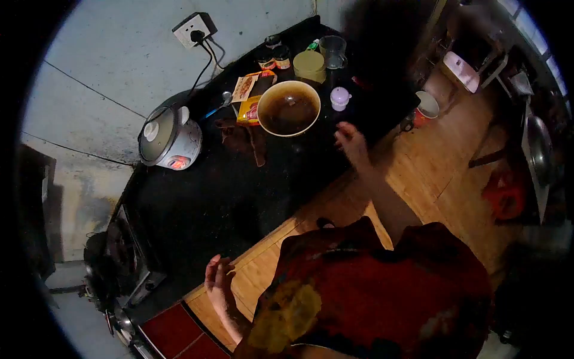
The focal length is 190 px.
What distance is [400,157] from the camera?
1.307m

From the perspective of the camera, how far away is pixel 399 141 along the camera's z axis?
4.290ft

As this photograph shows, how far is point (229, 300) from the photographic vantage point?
0.311 meters

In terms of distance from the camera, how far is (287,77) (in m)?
0.669

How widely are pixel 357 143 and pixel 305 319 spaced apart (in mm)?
388

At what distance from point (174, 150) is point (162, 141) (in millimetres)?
49

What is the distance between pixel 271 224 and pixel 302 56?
0.520m

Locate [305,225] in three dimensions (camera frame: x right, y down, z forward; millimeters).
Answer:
(43, 318, 1207)

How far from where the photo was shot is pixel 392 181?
126.9 centimetres

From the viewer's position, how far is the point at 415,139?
4.118 ft

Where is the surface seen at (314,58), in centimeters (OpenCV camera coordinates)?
(4.6, -36.0, 47.2)

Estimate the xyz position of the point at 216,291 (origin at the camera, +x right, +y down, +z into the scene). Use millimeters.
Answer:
(-173, 237, 304)

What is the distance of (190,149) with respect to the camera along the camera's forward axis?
50.5 cm

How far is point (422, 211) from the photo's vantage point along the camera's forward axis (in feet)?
3.802

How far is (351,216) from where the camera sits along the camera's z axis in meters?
1.220

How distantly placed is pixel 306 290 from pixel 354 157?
313 mm

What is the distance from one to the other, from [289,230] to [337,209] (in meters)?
0.367
